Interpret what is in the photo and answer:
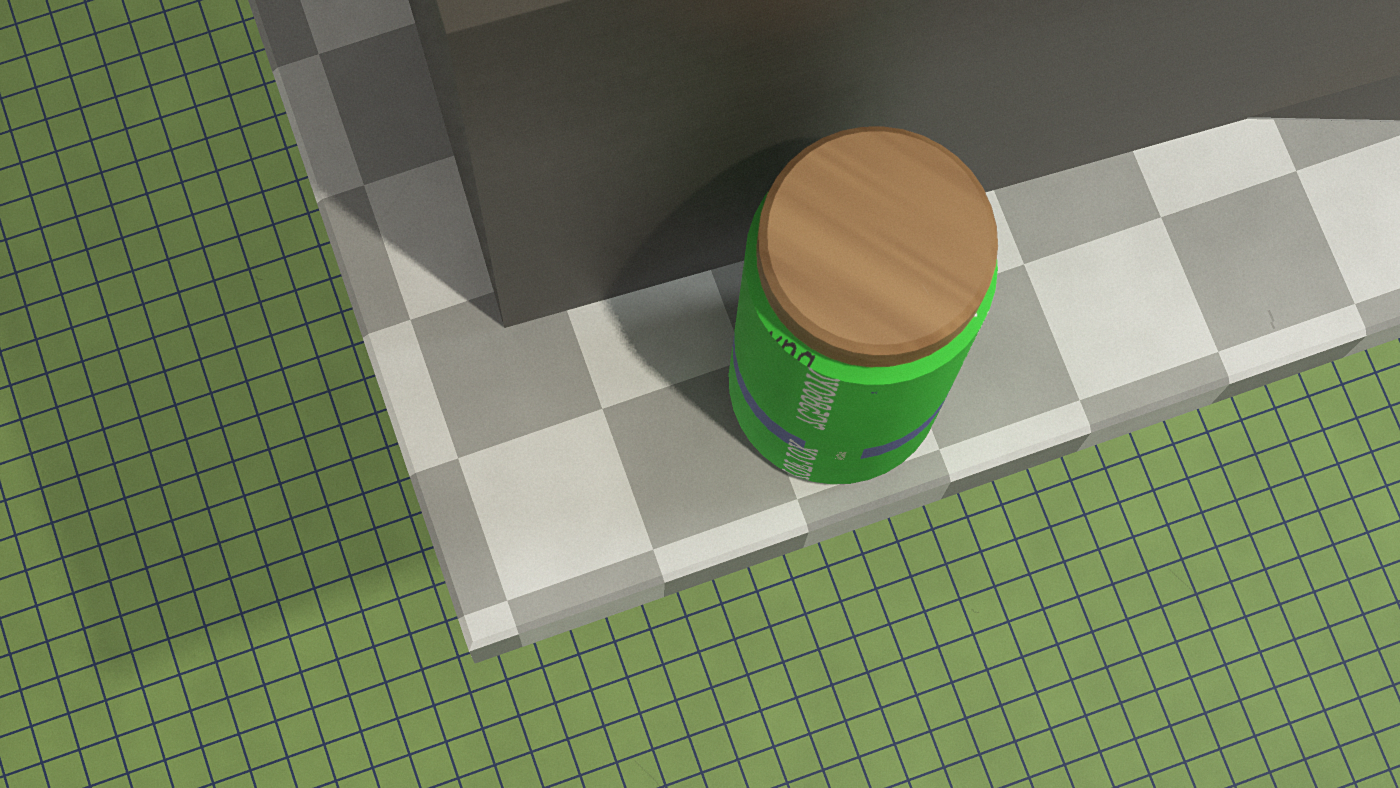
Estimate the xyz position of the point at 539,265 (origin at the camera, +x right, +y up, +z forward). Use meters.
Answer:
(-0.044, 0.035, 0.666)

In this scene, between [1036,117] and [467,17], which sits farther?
[1036,117]

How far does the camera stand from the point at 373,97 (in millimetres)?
730

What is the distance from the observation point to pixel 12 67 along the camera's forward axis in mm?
1728

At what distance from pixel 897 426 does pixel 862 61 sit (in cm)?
10.2

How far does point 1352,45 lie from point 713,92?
8.59 inches

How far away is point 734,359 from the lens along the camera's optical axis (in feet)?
2.19

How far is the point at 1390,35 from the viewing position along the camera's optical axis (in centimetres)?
69.7

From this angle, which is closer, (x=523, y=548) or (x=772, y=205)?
(x=772, y=205)

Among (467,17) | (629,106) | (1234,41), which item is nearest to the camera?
(467,17)

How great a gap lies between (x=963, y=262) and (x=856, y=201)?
2.9 centimetres

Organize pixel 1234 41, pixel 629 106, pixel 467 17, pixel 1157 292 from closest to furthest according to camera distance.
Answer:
pixel 467 17 → pixel 629 106 → pixel 1234 41 → pixel 1157 292

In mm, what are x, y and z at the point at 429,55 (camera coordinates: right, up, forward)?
(-75, 94, 679)

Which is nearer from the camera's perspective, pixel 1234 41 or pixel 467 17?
pixel 467 17

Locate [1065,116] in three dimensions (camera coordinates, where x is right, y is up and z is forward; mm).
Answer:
(101, 77, 679)

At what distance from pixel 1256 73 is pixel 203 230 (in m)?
1.13

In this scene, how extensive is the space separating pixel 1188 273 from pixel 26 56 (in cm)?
120.1

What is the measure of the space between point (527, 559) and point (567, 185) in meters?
0.13

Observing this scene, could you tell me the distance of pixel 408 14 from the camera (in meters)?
0.74

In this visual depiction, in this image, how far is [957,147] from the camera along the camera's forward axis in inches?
26.63

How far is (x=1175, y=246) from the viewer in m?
0.72

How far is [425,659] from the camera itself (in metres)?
1.63

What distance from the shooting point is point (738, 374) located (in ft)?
2.18
